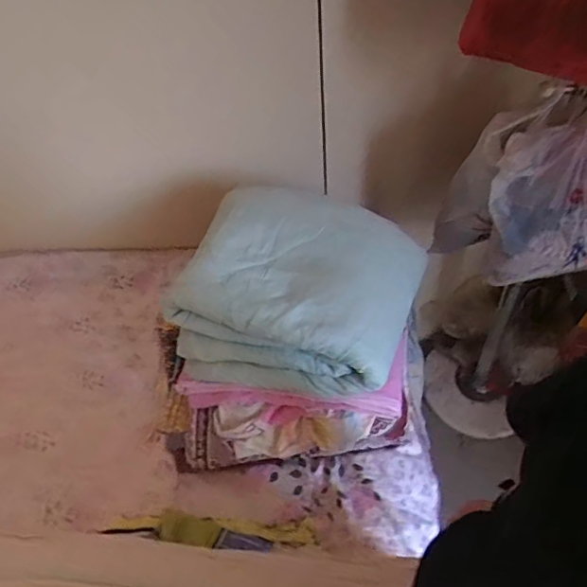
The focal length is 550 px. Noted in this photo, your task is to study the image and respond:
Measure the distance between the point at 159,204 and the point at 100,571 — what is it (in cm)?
80.6

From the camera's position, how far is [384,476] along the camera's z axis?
1.005 meters

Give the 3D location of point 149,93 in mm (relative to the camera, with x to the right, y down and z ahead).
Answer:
(-307, -426, 1167)

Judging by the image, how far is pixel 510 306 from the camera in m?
1.398

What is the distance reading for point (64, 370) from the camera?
4.005 feet

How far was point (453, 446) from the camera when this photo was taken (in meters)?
1.426

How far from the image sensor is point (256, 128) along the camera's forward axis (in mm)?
1204

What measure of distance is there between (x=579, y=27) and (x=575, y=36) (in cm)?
2.0

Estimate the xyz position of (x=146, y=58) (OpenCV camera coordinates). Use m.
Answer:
(-0.295, -0.471, 1.098)

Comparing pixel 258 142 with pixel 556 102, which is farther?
pixel 258 142

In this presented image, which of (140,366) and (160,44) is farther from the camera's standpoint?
(140,366)

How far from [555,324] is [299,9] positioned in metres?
1.010

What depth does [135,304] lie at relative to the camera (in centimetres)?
130.6

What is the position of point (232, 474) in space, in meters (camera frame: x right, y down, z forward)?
(-0.118, 0.351, 1.062)

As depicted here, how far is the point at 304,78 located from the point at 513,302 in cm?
76.8

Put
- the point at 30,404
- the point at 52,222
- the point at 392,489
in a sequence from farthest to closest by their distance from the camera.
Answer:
the point at 52,222 → the point at 30,404 → the point at 392,489

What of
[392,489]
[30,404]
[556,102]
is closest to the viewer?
[556,102]

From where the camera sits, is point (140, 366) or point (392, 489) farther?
point (140, 366)

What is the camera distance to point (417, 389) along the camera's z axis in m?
1.155

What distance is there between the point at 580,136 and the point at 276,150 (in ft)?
2.057

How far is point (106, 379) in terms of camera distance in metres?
1.205

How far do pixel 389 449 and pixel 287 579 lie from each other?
299mm

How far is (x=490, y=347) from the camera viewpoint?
1.479 meters
